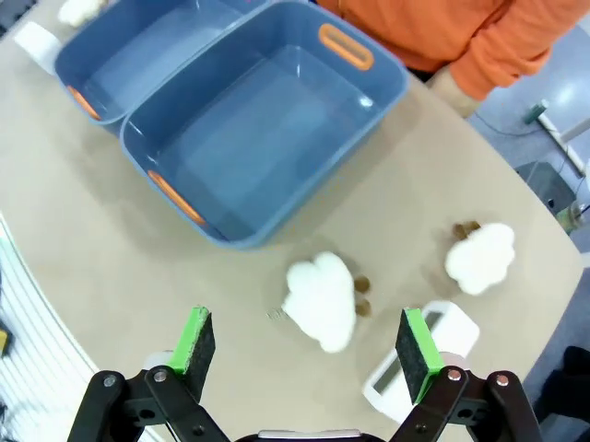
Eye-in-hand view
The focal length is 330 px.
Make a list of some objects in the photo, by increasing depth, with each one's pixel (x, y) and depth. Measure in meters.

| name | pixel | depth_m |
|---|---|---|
| white plastic device | [453, 331] | 0.307 |
| white plush toy | [320, 299] | 0.336 |
| white plush toy | [478, 261] | 0.354 |
| blue plastic bin | [240, 137] | 0.401 |
| blue plastic bin | [124, 54] | 0.427 |

